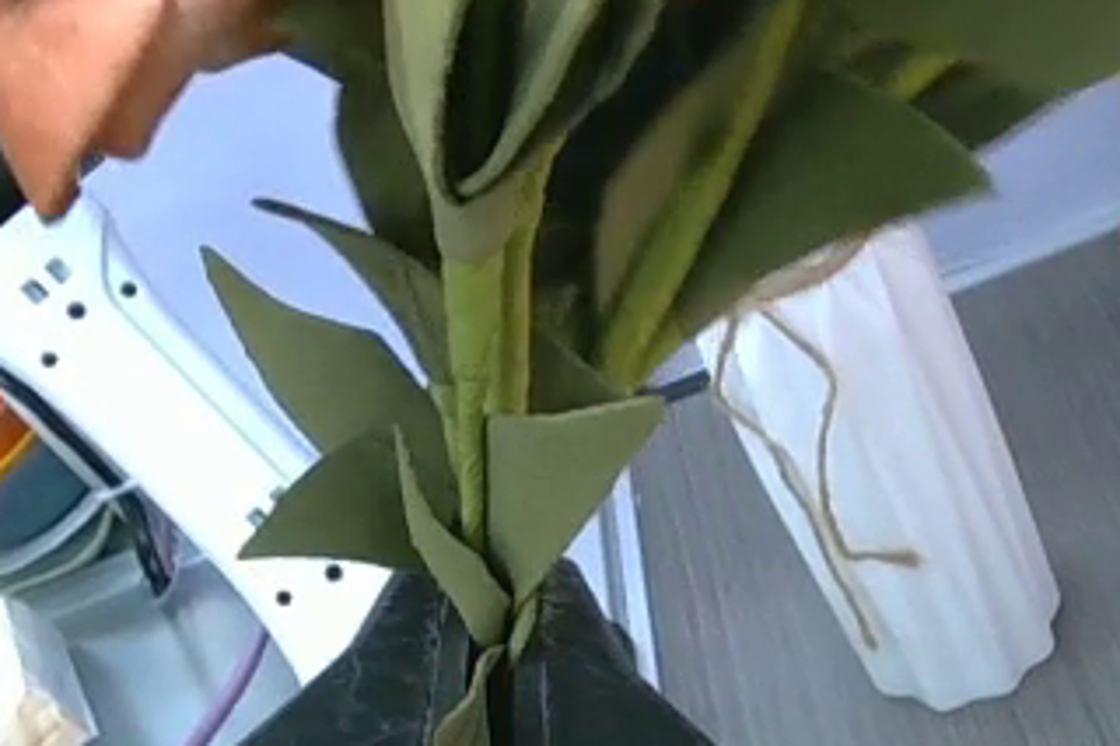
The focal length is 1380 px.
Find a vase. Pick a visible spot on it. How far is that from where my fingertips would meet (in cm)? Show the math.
Where the fingertips would meet: at (494, 587), depth: about 14.9 cm
Vase: at (852, 390), depth: about 40.3 cm
Ahead = object depth - fingertip depth = 40.3 - 14.9 = 25.4 cm
Right of the fingertips: about 10.0 cm
Down from the fingertips: about -2.7 cm
Distance = sqrt(ahead^2 + right^2 + down^2) = sqrt(25.4^2 + 10.0^2 + (-2.7)^2) = 27.4 cm
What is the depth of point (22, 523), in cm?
83.1
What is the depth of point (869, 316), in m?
0.390
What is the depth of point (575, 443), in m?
0.099
